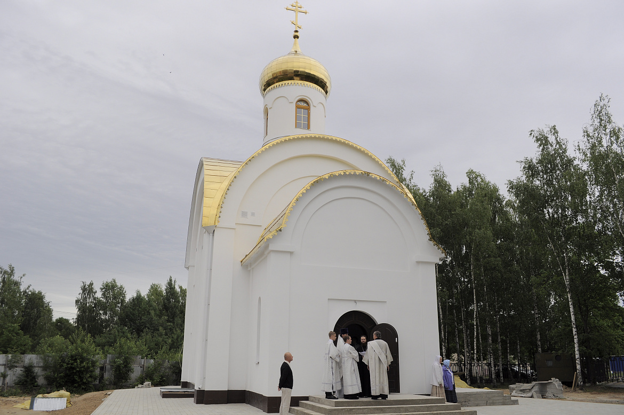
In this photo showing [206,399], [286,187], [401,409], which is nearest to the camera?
[401,409]

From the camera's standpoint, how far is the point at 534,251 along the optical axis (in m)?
18.2

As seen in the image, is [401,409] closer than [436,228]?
Yes

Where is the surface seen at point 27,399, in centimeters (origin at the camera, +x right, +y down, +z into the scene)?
(-1022, 687, 1631)

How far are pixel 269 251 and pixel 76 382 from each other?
45.6 feet

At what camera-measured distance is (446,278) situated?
2067 cm

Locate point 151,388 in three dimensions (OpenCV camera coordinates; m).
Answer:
(-5.85, 6.60, 16.59)

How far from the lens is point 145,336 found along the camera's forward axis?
31.2m

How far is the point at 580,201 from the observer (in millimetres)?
16438

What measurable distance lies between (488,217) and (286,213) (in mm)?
13201

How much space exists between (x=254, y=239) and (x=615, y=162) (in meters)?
12.4

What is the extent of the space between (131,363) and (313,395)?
14046mm

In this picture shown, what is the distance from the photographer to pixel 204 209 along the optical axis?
11.8 meters

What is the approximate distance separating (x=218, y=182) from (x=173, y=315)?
2747 centimetres

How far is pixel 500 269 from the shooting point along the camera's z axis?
19.4 metres

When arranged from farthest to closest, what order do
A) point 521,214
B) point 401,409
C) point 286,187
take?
1. point 521,214
2. point 286,187
3. point 401,409

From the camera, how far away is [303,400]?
9.05m

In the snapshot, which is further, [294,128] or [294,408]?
[294,128]

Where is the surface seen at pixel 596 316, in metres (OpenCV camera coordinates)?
(12.45, 4.77, 19.92)

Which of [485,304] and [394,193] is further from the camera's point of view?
[485,304]

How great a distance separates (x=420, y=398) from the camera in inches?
336

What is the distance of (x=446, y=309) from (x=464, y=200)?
523cm

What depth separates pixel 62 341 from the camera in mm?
21703
